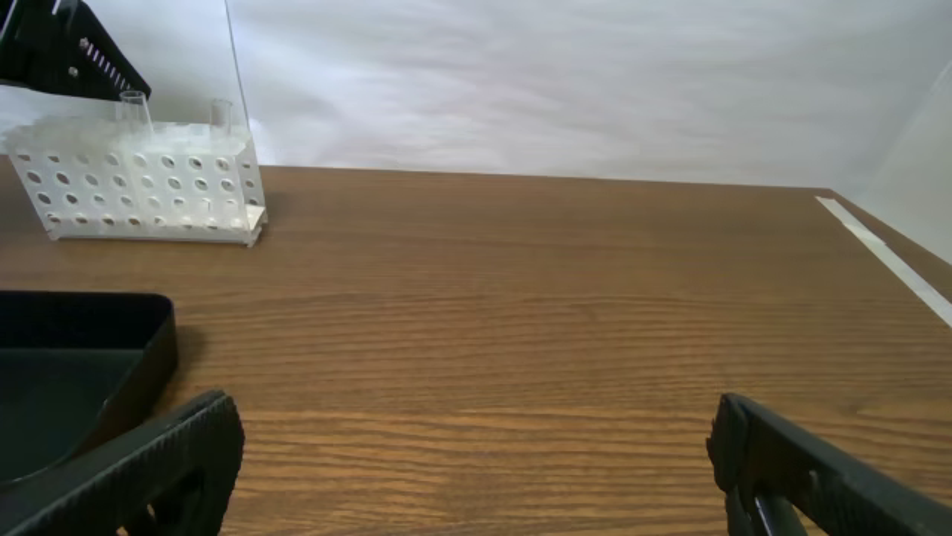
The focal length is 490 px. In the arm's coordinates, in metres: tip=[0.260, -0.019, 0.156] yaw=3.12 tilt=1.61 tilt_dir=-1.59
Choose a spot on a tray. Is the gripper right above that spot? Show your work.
Tray: pixel (61, 371)
Going straight down, the gripper lands: below the picture
Error right in the picture ≈ -0.261 m
Error up in the picture ≈ 0.138 m
Picture right, in the arm's axes = (cos(yaw), sin(yaw)) = (cos(3.12), sin(3.12)) = (-1.000, 0.022)
Picture up, in the arm's axes = (-sin(yaw), cos(yaw)) = (-0.022, -1.000)
Move = error right × picture right + error up × picture up = -0.261 × (-1.000, 0.022) + 0.138 × (-0.022, -1.000) = (0.258, -0.144) m
New position = tip + move = (0.260, -0.019) + (0.258, -0.144) = (0.518, -0.163) m
Distance to move = √(0.258² + (-0.144)²) = 0.295 m
Lined up (within 0.02 m)? 0.295 ≥ 0.02, so no
